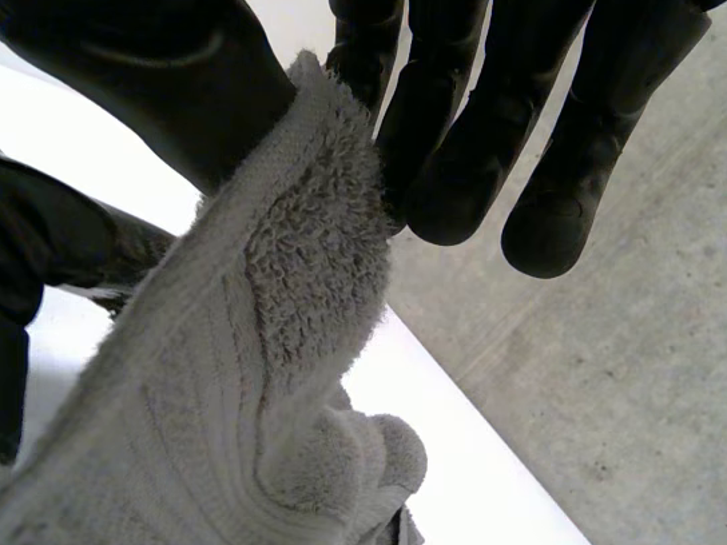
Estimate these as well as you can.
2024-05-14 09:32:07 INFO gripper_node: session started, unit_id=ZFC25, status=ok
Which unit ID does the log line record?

ZFC25

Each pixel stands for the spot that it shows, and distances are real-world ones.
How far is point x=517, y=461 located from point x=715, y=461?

~9.0 in.

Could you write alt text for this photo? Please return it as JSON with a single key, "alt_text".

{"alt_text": "Black robotic fingers around a grey terry-cloth towel, with a white surface and a concrete floor below"}

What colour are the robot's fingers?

The fingers are black.

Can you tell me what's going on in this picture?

Black robotic hands are close around a bunched grey towel above a white surface, with a bare concrete floor visible to the right.

